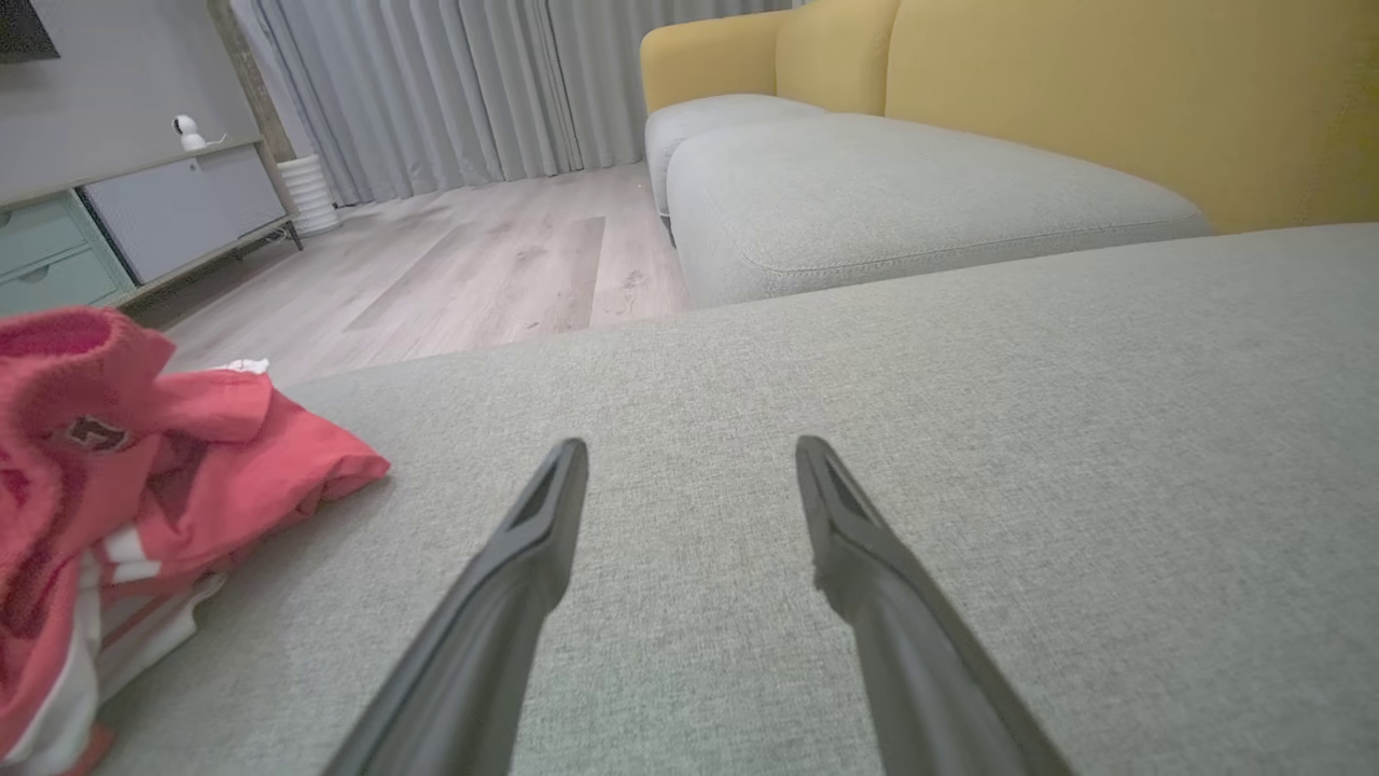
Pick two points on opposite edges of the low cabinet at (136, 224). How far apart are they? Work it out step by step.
Actual size ≈ 37.2 cm
Edges: (123, 171), (154, 290)
Size in pixels = √((154 − 123)² + (290 − 171)²) = 123 px
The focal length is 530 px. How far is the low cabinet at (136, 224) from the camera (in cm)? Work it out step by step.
Depth = focal length × actual size ÷ size in pixels = 530 × 37.2 ÷ 123 = 160.3 cm
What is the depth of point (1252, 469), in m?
0.18
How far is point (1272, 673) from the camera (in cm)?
12.7
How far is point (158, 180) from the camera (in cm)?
165.8
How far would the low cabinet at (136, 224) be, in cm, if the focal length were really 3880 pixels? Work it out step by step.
Depth = focal length × actual size ÷ size in pixels = 3880 × 37.2 ÷ 123 = 1173.5 cm
